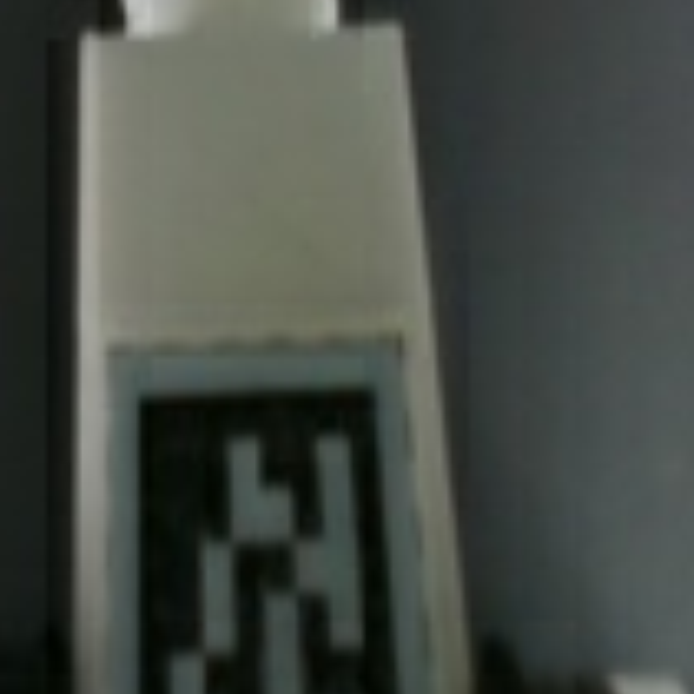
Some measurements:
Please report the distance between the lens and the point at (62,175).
29.9 centimeters
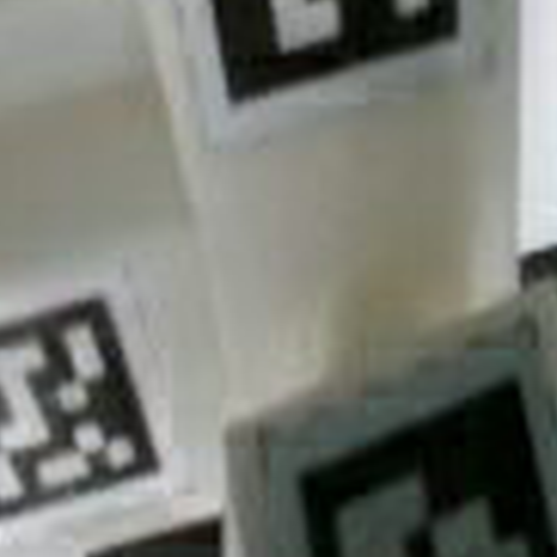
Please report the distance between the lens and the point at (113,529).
11.5 centimeters
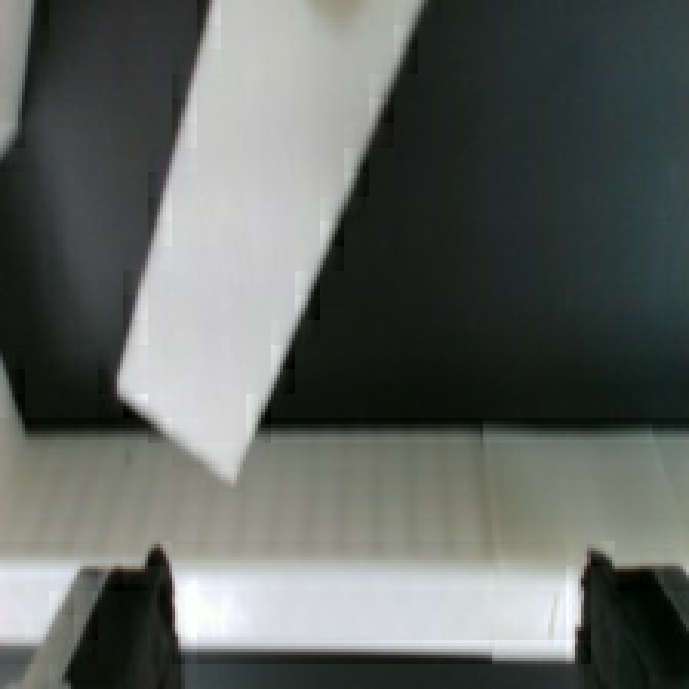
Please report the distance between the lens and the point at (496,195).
12.6 centimeters
